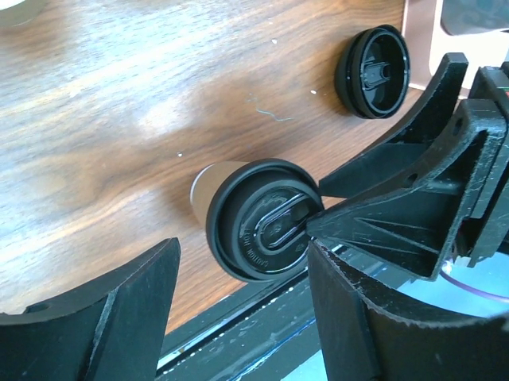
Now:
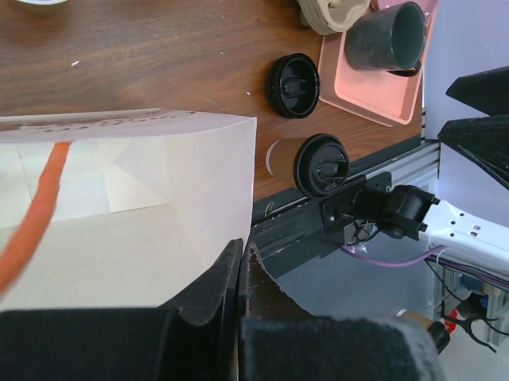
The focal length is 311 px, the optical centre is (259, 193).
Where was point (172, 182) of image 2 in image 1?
hidden
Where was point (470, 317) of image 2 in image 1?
out of view
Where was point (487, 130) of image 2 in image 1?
moved
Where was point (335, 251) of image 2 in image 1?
hidden
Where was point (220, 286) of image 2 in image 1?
on the gripper
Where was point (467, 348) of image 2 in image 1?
out of view
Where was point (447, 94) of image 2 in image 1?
out of view
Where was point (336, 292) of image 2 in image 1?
hidden
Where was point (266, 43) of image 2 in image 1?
[332, 17]
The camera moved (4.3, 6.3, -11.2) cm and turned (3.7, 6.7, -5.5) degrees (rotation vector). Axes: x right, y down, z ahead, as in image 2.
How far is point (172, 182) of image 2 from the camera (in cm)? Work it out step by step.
Same point in image 1: hidden, so can't triangulate
Depth by eye: about 36.6 cm
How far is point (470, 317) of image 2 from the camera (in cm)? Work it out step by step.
Same point in image 1: out of view, so can't triangulate
Depth by eye: about 98.7 cm
